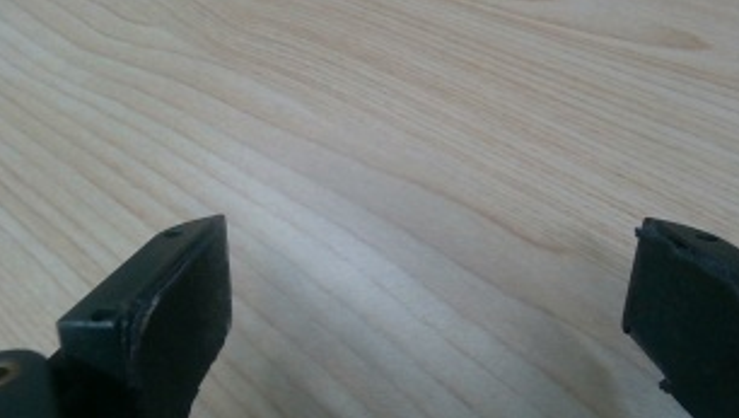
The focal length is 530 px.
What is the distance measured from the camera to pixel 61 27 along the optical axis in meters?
0.189

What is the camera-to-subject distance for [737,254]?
7.6 cm

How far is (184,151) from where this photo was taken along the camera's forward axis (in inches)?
5.93

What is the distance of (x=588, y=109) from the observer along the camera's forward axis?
151mm

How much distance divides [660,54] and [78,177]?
17.7 centimetres

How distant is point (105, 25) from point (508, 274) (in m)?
0.164

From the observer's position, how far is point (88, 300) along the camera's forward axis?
0.213ft

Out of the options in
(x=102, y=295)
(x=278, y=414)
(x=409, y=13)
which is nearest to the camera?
(x=102, y=295)

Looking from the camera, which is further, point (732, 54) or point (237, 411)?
point (732, 54)

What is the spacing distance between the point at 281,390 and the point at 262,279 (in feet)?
0.090

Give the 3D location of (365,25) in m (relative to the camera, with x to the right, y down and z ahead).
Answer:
(-0.001, -0.062, 0.180)

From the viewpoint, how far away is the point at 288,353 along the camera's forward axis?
0.373 feet

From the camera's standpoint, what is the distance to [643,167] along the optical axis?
137 mm

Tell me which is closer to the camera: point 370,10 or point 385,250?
point 385,250

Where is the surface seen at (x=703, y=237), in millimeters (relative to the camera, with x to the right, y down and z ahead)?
(54, 5, 83)

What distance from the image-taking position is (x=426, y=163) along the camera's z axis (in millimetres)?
143

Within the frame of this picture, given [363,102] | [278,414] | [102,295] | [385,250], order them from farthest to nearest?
[363,102] → [385,250] → [278,414] → [102,295]

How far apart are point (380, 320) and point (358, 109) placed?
0.219ft

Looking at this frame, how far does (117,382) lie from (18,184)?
112 mm

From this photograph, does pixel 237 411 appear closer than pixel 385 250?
Yes

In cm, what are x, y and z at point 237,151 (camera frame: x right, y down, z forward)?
(-3.7, -1.6, 14.9)

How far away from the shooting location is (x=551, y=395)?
10.5 cm

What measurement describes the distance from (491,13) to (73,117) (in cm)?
13.9
